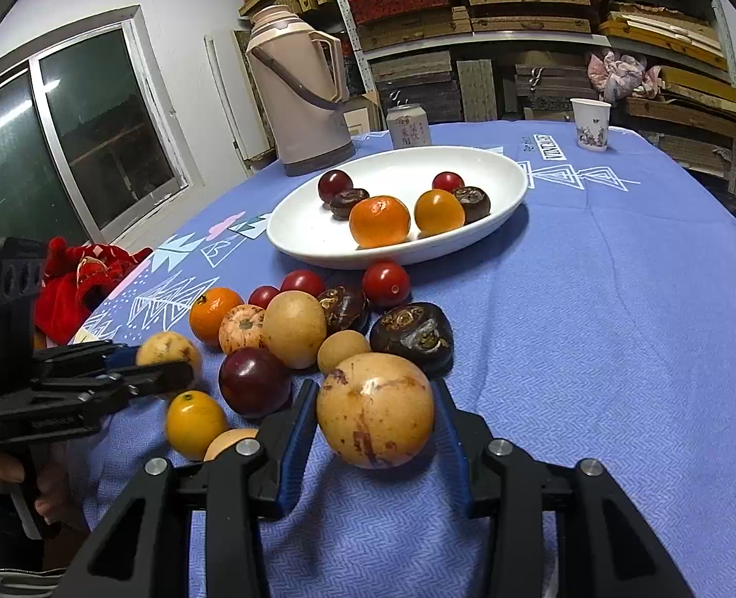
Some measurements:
- Farther one, the mottled round fruit at (x=375, y=410) or the surface at (x=410, y=276)?
- the surface at (x=410, y=276)
- camera-to-surface at (x=171, y=164) minus camera-to-surface at (x=299, y=326)? In cm, please.
- 108.3 centimeters
- Seen from the camera, which is farther off, the surface at (x=367, y=73) or the surface at (x=304, y=548)?
- the surface at (x=367, y=73)
- Calculate the distance from the surface at (x=406, y=438) to the mottled round fruit at (x=375, y=410). In cm, please.
- 1.4 centimeters
- At what distance from the camera does the surface at (x=290, y=158) appear? In cm, please.
- 58.0 centimeters
